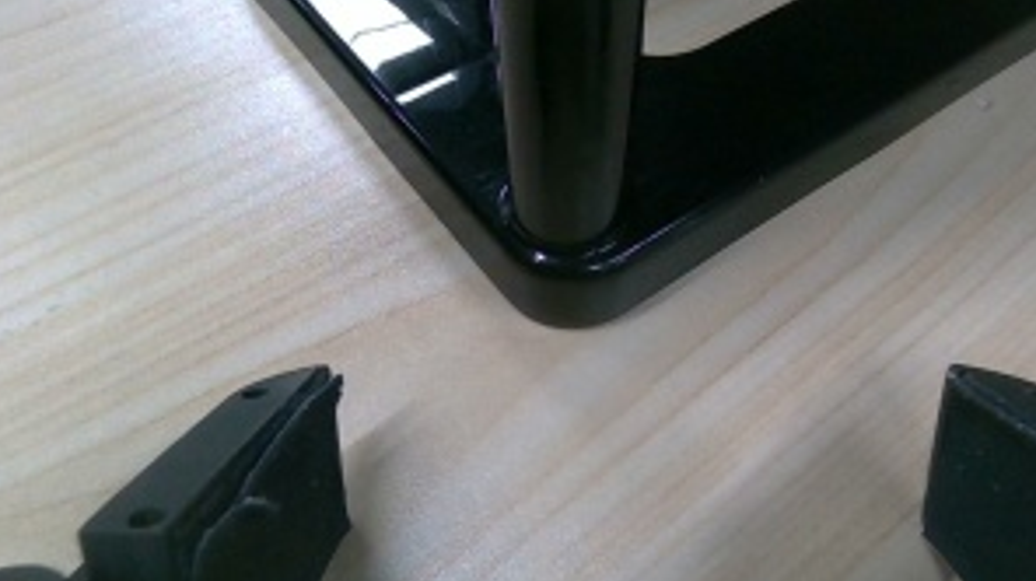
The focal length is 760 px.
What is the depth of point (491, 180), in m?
0.114
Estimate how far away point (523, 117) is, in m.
0.090
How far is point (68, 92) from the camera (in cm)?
14.1
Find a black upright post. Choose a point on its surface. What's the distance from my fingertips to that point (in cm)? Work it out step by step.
Where the fingertips would meet: pixel (625, 411), depth ~ 11.4 cm
Black upright post: pixel (568, 82), depth ~ 8.4 cm
Forward = object depth - fingertip depth = 8.4 - 11.4 = -3.0 cm
Right of the fingertips ~ -0.9 cm
Down from the fingertips ~ -3.8 cm
Distance = sqrt(forward**2 + right**2 + down**2) = sqrt((-3.0)**2 + (-0.9)**2 + (-3.8)**2) = 4.9 cm
